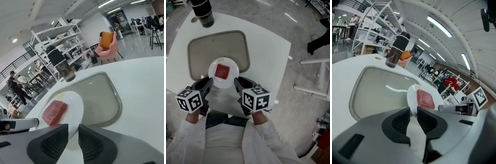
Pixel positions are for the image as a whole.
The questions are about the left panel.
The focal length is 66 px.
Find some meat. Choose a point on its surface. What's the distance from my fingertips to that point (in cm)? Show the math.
Where the fingertips would meet: pixel (70, 122), depth ≈ 10.7 cm
Meat: pixel (54, 112), depth ≈ 13.8 cm
Ahead = object depth − fingertip depth = 13.8 − 10.7 = 3.1 cm
Right of the fingertips ≈ -3.6 cm
Down from the fingertips ≈ -0.8 cm
Total distance = √(ahead² + right² + down²) = √(3.1² + (-3.6)² + (-0.8)²) = 4.8 cm
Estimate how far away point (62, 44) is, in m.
2.048
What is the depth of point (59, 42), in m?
2.006
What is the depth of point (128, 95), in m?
0.152
